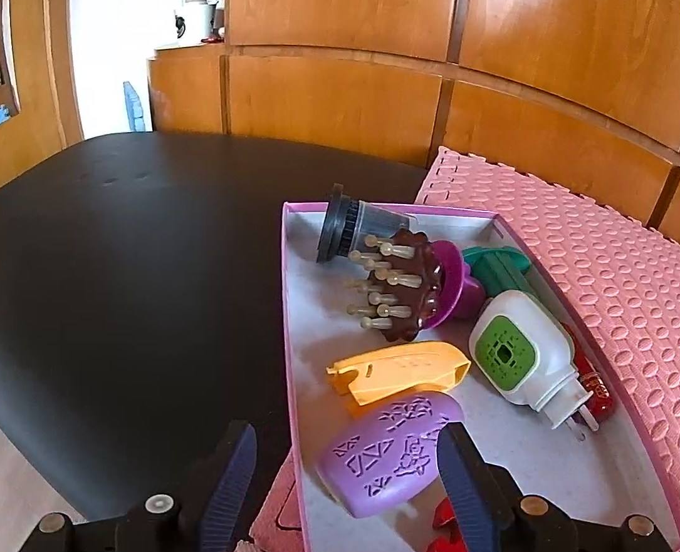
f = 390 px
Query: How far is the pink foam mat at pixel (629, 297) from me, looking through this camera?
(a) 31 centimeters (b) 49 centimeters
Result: (a)
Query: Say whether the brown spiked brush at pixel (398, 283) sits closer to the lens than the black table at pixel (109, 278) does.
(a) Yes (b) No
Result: (a)
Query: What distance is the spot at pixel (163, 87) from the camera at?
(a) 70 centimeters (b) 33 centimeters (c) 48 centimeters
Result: (a)
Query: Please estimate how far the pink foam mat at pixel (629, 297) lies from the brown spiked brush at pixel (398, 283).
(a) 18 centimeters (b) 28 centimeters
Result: (b)
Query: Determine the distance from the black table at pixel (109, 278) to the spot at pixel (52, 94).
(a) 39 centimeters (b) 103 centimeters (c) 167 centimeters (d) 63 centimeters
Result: (c)
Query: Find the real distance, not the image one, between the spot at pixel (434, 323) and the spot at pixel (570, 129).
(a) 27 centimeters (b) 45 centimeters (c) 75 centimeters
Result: (b)
